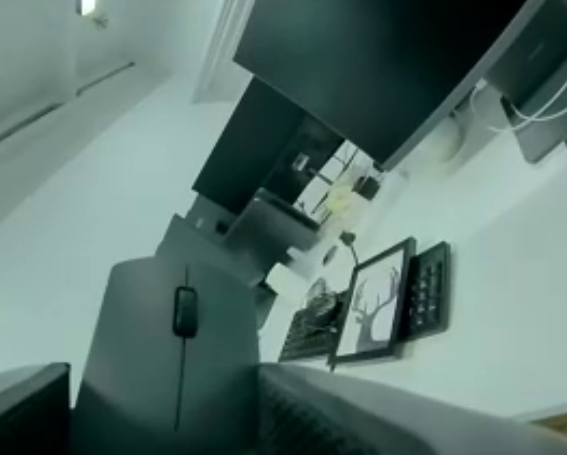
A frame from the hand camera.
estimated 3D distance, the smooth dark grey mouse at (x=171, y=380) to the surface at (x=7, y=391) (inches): 1.9
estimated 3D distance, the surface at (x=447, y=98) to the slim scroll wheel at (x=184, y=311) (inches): 18.1
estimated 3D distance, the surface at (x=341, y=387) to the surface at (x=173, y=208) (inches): 105.5
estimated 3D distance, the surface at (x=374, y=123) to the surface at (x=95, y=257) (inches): 86.0
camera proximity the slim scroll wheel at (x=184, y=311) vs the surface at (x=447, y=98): slim scroll wheel at (x=184, y=311)
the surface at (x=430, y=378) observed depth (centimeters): 39.6
